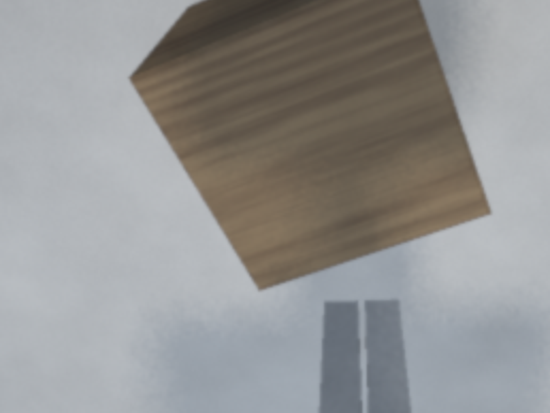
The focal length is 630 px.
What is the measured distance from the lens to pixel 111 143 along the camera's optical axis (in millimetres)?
173

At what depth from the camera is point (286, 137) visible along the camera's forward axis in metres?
0.11

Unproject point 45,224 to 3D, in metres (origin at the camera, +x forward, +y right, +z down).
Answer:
(0.188, -0.064, 0.005)

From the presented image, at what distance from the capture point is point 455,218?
0.12 meters

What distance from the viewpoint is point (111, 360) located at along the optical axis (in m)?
0.21

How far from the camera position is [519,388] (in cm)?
20.8

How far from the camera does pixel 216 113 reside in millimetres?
111

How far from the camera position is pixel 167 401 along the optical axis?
223mm

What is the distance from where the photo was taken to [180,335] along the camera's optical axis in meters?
0.21

